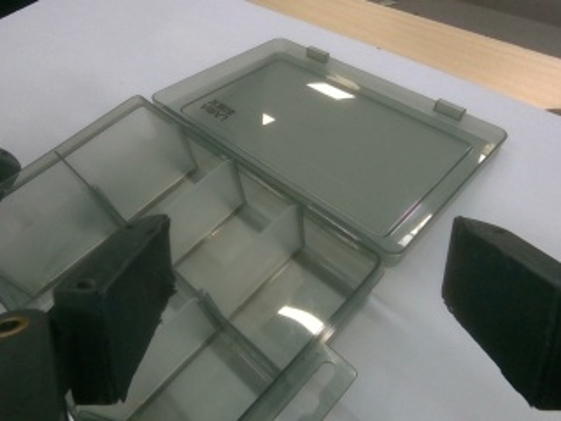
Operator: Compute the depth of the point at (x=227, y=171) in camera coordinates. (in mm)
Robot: ~210 millimeters
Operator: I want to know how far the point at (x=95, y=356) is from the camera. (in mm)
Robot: ~65 millimeters
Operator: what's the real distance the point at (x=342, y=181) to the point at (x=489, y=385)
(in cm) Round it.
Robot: ~13 centimeters
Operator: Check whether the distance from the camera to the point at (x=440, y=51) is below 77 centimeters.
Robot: yes
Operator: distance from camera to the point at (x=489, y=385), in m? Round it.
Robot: ~0.17 meters
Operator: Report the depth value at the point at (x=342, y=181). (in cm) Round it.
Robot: ~24 centimeters
